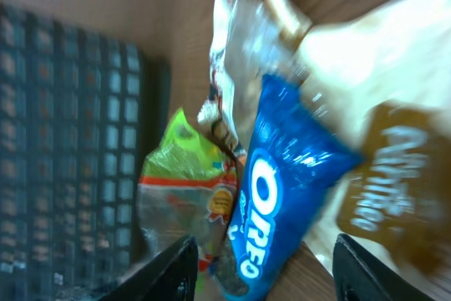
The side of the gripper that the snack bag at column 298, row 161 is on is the right.
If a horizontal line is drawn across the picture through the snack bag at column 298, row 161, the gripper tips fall below it.
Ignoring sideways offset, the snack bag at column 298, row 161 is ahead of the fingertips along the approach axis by 3 centimeters.
